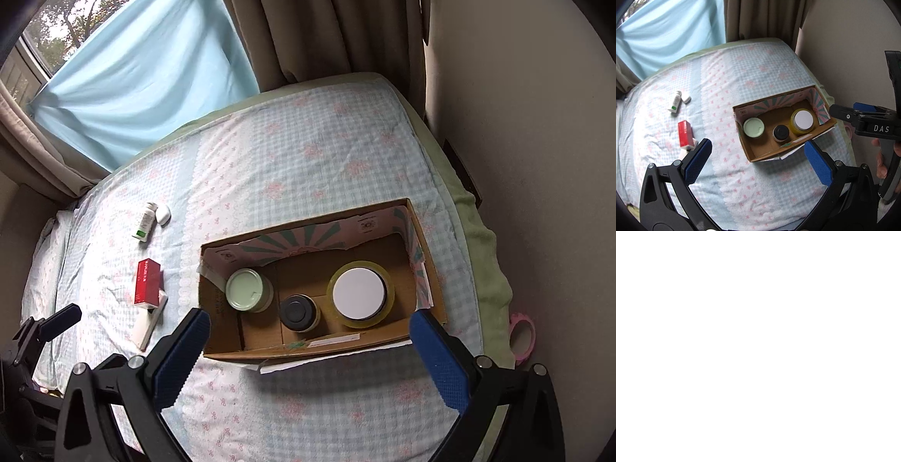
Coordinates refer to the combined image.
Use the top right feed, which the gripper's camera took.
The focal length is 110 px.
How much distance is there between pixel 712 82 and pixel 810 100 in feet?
1.521

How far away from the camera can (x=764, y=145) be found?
1.233 feet

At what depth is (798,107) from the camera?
0.439m

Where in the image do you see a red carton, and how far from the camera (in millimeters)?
(685, 134), 326 millimeters

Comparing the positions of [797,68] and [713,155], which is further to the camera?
[797,68]

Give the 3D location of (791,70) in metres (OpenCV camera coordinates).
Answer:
(0.175, -0.206, 0.544)

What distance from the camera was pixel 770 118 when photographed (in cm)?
42.2

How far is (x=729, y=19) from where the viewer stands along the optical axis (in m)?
0.531

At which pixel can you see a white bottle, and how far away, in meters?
[675,104], 0.404 meters

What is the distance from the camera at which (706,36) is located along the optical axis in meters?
0.725

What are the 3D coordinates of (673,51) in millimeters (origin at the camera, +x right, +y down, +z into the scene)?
(-781, -519, 665)

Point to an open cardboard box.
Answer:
(826,124)

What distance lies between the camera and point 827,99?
1.558 ft

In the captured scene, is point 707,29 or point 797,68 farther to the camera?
point 707,29

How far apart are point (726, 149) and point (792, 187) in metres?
0.278

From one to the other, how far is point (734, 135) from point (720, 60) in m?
0.431

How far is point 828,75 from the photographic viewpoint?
614 millimetres

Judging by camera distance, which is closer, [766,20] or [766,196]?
[766,196]

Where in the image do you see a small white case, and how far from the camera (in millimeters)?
(686, 99), 432 millimeters

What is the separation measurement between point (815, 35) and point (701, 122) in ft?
2.838

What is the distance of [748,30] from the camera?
0.651 metres
